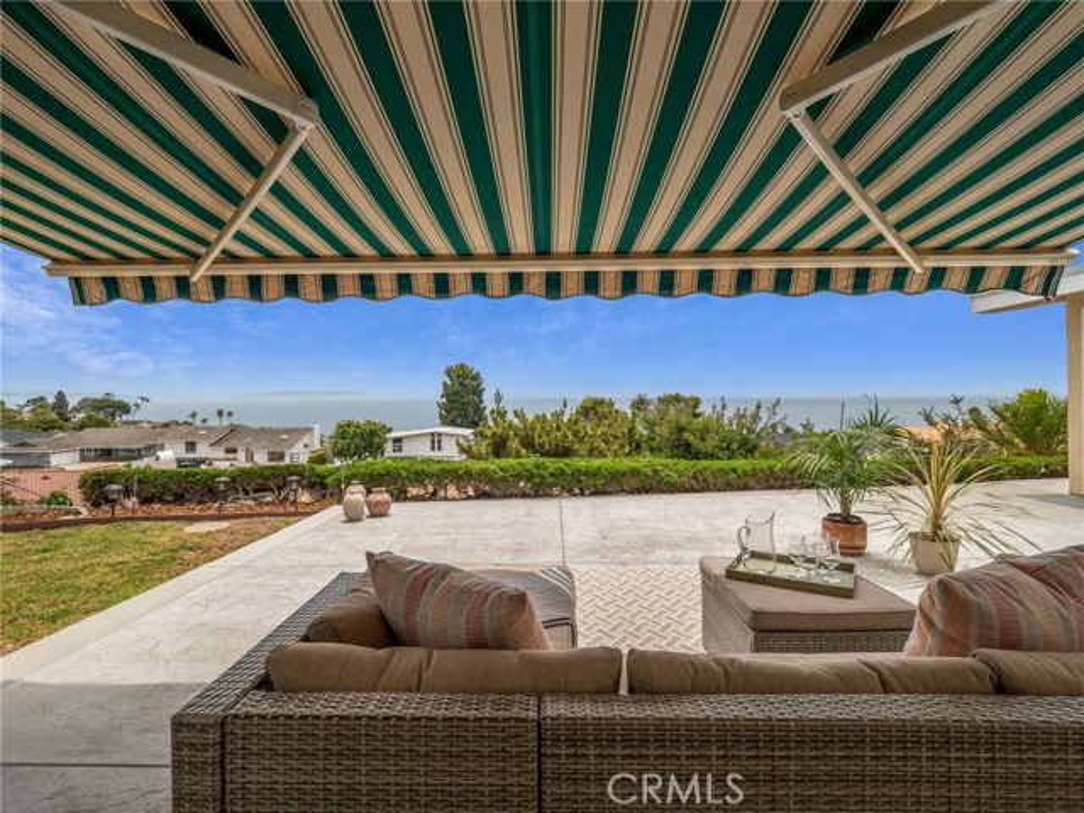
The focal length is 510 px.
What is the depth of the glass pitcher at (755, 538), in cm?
296.3
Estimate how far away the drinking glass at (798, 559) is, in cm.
277.9
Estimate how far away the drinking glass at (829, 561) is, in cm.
273.5
